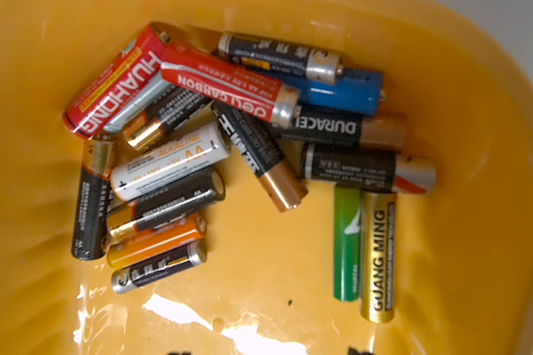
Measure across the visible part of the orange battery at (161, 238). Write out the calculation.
Physical span ≈ 4.6 cm
Edge pixels: (107, 259), (205, 222)
Apparent span = √((205 - 107)² + (259 - 222)²) = 105 px
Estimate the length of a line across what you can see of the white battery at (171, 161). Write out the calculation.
Physical span ≈ 5.0 cm
Edge pixels: (114, 188), (224, 138)
Apparent span = √((224 - 114)² + (188 - 138)²) = 121 px
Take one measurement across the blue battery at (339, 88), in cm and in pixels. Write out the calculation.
Physical span ≈ 3.6 cm
Edge pixels: (279, 79), (383, 95)
Apparent span = √((383 - 279)² + (95 - 79)²) = 105 px
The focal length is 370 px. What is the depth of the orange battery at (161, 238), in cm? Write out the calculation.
Depth = focal length · physical span / apparent span = 370 · 4.6 / 105 = 16.2 cm
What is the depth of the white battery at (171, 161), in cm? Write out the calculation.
Depth = focal length · physical span / apparent span = 370 · 5.0 / 121 = 15.3 cm
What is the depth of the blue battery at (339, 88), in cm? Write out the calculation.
Depth = focal length · physical span / apparent span = 370 · 3.6 / 105 = 12.7 cm
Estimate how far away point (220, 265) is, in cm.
16.0
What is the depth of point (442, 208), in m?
0.135
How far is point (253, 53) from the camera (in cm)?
12.6
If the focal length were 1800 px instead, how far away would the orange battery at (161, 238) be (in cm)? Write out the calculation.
Depth = focal length · physical span / apparent span = 1800 · 4.6 / 105 = 78.9 cm
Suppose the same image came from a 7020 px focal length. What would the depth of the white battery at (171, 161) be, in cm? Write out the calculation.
Depth = focal length · physical span / apparent span = 7020 · 5.0 / 121 = 290.1 cm
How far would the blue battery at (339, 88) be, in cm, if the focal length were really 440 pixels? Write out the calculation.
Depth = focal length · physical span / apparent span = 440 · 3.6 / 105 = 15.1 cm
